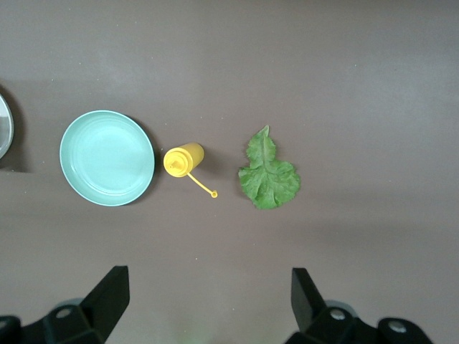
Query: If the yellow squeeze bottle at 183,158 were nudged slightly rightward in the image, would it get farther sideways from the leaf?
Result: no
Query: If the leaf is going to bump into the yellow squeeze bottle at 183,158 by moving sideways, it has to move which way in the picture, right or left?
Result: left
